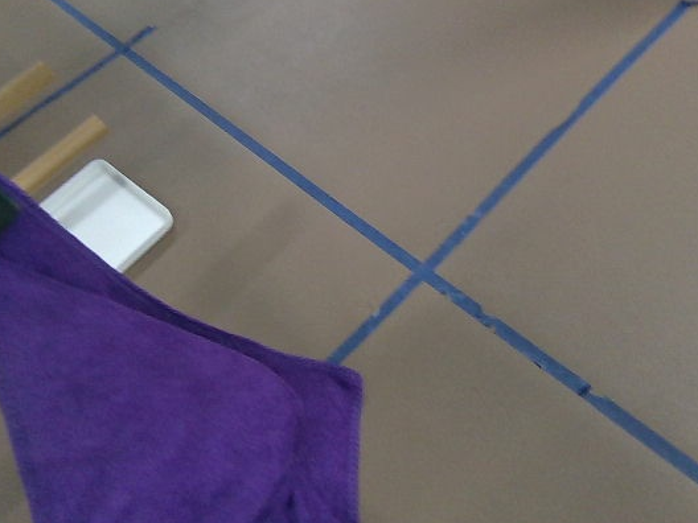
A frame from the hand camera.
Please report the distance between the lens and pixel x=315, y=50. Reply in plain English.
607 mm or so.

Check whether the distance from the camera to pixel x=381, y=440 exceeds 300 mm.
Yes.

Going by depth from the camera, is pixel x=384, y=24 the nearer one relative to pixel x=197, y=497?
No.

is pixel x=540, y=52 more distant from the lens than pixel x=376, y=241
Yes.

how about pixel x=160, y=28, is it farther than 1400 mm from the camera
No.

